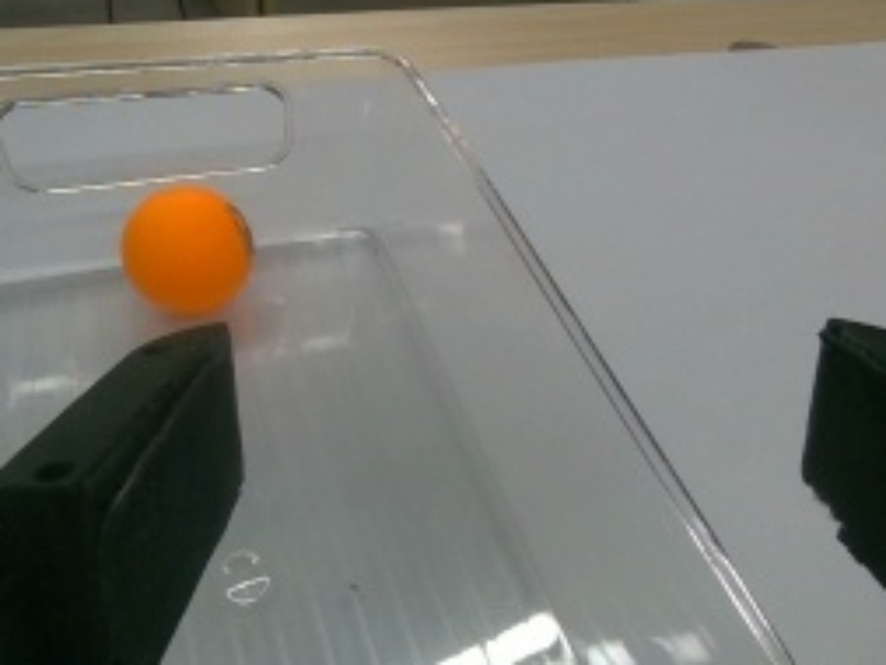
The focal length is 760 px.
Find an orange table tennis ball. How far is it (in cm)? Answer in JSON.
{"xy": [187, 236], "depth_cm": 22.9}
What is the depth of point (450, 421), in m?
0.246
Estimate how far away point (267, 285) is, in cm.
27.2
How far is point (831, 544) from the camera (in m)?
0.238
